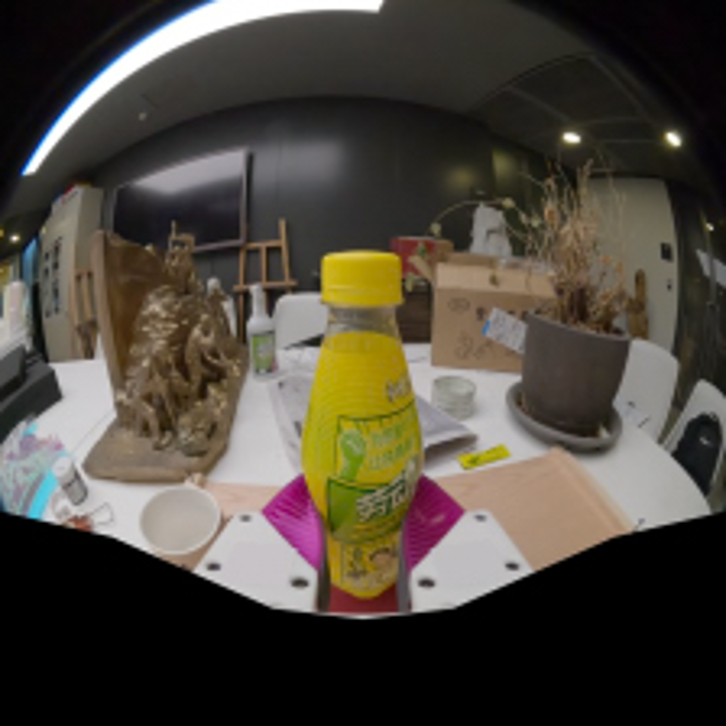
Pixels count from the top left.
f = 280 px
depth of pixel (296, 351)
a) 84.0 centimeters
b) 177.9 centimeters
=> a
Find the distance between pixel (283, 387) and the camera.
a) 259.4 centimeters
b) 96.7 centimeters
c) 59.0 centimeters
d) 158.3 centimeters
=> c
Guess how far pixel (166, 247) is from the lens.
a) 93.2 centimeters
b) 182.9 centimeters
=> b
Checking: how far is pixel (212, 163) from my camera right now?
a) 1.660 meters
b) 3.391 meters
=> a
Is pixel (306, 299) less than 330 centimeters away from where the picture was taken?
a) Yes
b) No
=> a
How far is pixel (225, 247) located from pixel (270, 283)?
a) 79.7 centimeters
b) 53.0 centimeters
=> b
